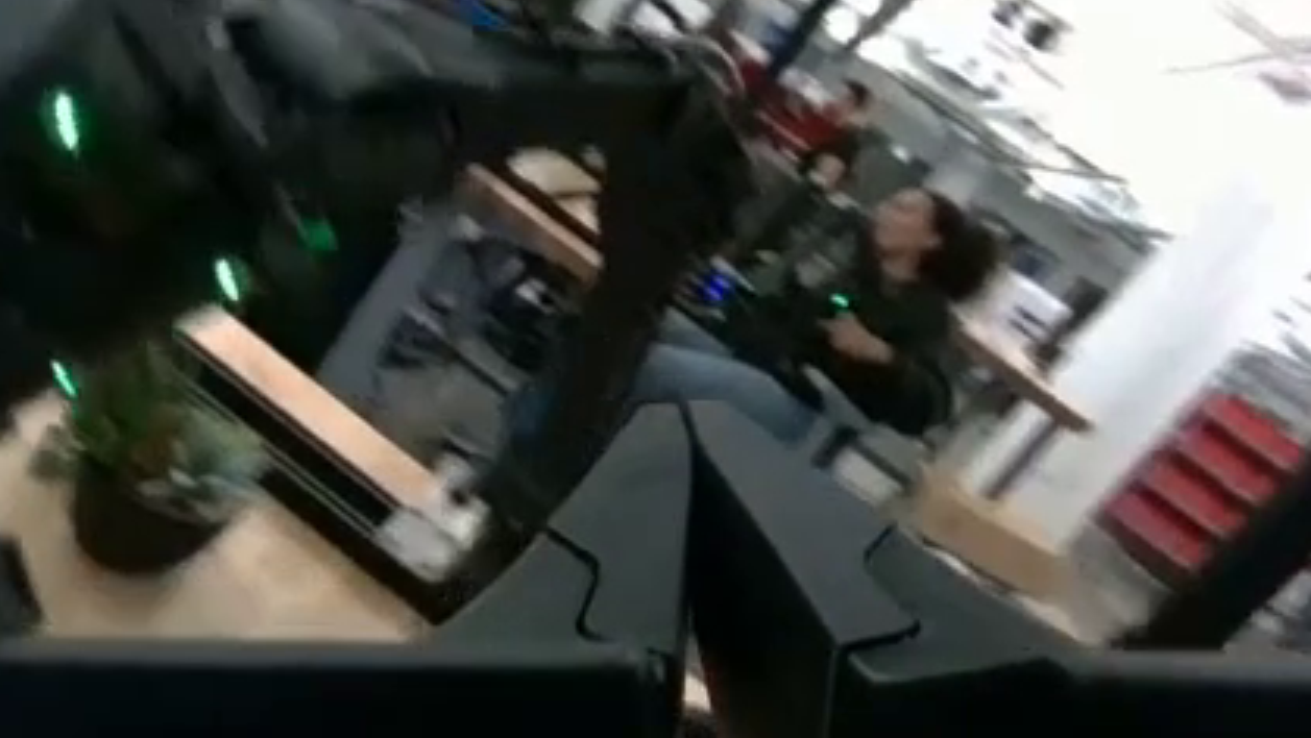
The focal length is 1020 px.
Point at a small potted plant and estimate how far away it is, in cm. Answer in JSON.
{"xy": [167, 454], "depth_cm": 55.7}
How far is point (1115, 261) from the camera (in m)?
4.939
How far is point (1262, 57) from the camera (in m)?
4.582
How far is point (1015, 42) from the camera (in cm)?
508.9
